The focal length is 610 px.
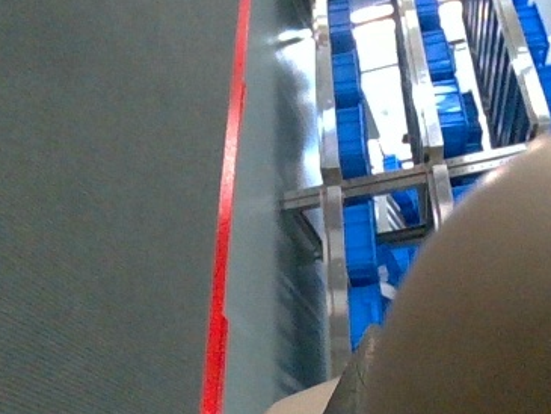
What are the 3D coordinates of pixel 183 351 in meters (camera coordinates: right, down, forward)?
(-0.060, 0.095, 0.414)

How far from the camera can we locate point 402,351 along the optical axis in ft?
0.22

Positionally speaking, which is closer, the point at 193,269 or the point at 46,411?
the point at 46,411

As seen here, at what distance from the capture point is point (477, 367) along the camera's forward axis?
58mm

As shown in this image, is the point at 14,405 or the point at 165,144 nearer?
the point at 14,405

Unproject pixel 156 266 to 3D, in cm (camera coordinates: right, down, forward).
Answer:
(-7.5, 3.8, 40.1)

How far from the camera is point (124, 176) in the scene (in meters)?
0.39

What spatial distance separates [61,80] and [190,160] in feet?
0.49

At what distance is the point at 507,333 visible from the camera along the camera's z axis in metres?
0.06

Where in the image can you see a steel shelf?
(412, 79)

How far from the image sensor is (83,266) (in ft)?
1.08

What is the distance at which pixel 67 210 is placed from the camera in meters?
0.33

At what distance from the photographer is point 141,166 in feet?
1.33

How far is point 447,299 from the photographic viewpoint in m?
0.06

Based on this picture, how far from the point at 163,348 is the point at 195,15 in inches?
11.89

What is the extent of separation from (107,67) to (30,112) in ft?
0.29

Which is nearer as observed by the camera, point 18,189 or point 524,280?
point 524,280

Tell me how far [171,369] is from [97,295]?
0.09m
